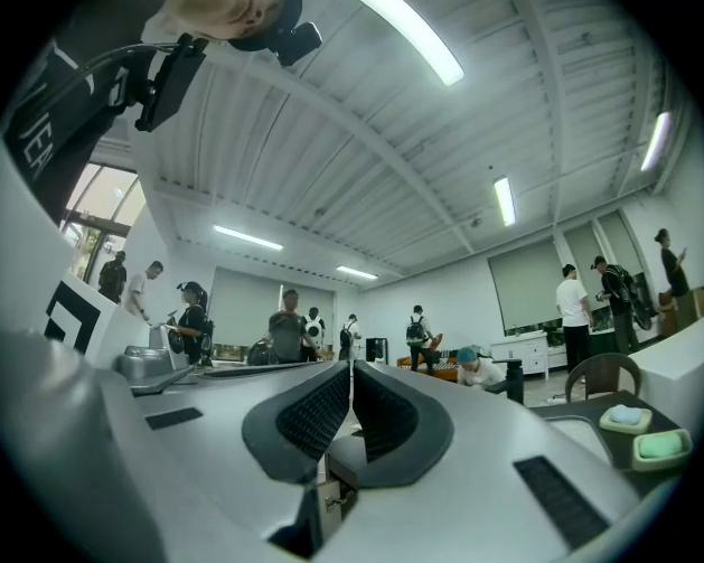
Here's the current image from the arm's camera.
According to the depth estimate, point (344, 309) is 5.23 m from the camera.
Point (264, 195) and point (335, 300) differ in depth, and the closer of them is point (264, 195).
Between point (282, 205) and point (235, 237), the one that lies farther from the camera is point (235, 237).
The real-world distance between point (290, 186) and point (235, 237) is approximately 1.88 m.
